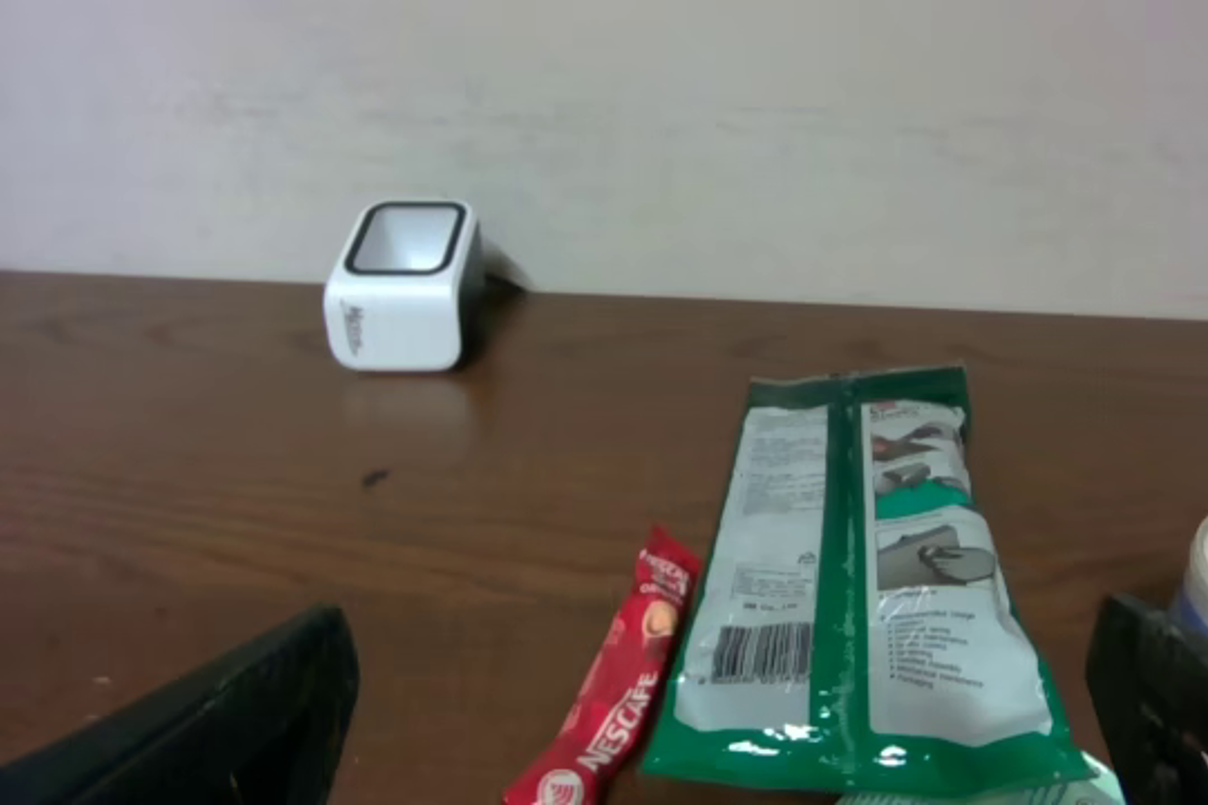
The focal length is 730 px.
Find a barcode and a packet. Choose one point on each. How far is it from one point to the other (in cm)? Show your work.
Barcode: pixel (763, 651), depth ≈ 27.1 cm
Packet: pixel (862, 683), depth ≈ 24.9 cm
Difference across the image ≈ 3.3 cm
Depth difference = 27.1 - 24.9 = 2.2 cm
Distance = sqrt(difference across the image^2 + depth difference^2) = sqrt(3.3^2 + 2.2^2) = 4.0 cm
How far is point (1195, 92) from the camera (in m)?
0.527
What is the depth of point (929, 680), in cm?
24.7
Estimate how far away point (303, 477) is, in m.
0.397
